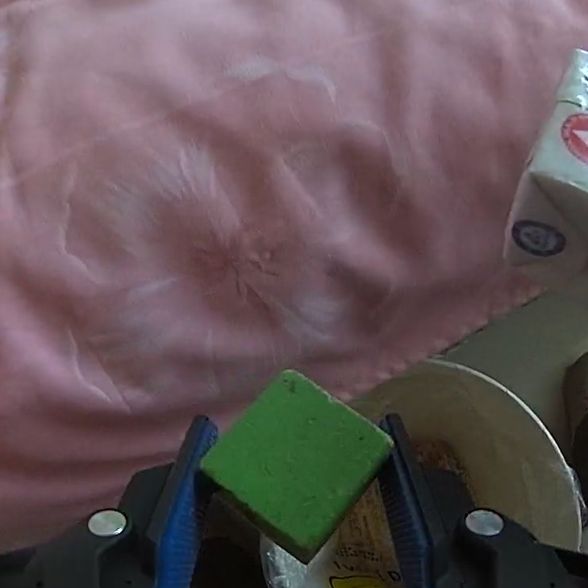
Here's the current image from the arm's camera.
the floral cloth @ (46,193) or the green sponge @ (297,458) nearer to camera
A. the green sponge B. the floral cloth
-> A
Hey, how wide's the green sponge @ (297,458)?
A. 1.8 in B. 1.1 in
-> B
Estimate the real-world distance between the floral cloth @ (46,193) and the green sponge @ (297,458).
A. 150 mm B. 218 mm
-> A
